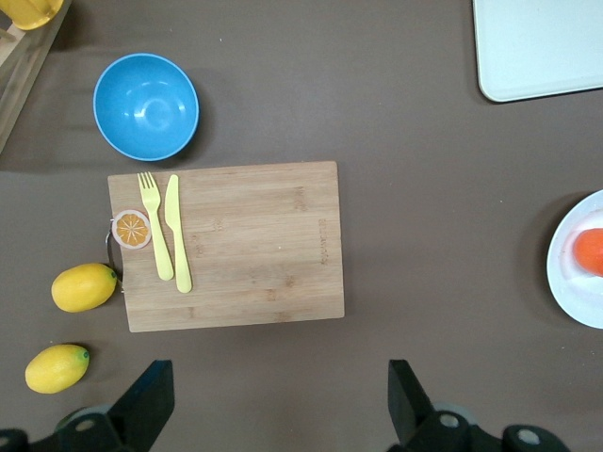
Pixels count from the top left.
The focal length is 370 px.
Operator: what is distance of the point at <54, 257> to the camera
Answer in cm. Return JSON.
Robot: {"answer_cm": 54.3}
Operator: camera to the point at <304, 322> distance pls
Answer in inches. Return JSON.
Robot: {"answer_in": 22.5}
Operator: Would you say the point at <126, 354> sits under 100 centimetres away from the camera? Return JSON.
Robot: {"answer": true}
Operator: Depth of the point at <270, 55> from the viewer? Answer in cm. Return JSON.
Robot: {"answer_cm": 51.5}
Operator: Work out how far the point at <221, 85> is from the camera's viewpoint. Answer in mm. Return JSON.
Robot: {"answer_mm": 518}
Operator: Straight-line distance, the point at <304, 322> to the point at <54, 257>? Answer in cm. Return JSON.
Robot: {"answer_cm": 39.1}
